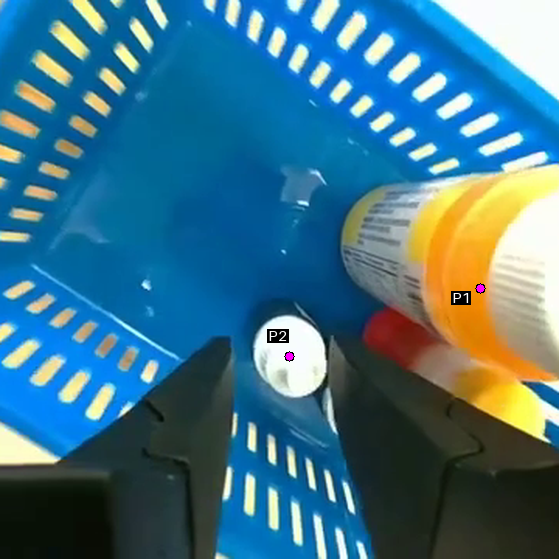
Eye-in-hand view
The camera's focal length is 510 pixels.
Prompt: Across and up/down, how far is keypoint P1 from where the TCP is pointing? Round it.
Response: 0.03m right and 0.03m up

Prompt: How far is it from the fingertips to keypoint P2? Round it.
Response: 0.01m

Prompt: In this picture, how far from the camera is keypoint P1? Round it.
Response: 0.08m

